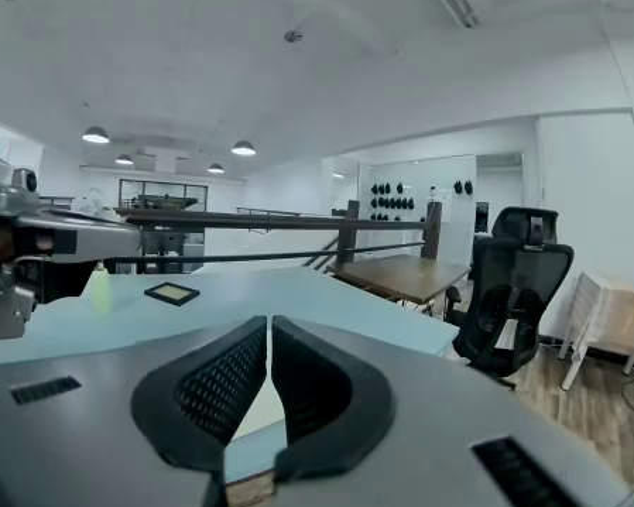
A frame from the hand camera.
Input: I'm trying to figure out how much farther back pixel (220, 126) is than pixel (182, 112). Any idea?
Output: 80 cm
Input: What distance is pixel (228, 134) from the camera at?
Output: 471 cm
Input: Is pixel (446, 332) more distant from the camera than 100 cm?
Output: Nope
Input: Is pixel (230, 133) more distant from the camera than 300 cm?
Output: Yep
